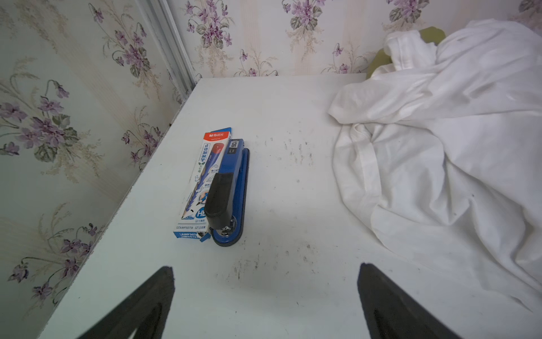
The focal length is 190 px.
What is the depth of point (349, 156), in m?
0.285
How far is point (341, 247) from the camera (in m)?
0.231
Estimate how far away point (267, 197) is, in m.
0.282
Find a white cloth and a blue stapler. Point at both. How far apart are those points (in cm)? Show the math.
White cloth: pixel (437, 157), depth ≈ 21.0 cm
Blue stapler: pixel (224, 206), depth ≈ 21.6 cm
Offset across the image ≈ 24.3 cm
Depth offset = 21.6 − 21.0 = 0.6 cm
Straight-line distance = √(offset across the image² + depth offset²) = √(24.3² + 0.6²) = 24.3 cm
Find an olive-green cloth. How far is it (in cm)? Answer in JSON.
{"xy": [432, 34], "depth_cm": 37.4}
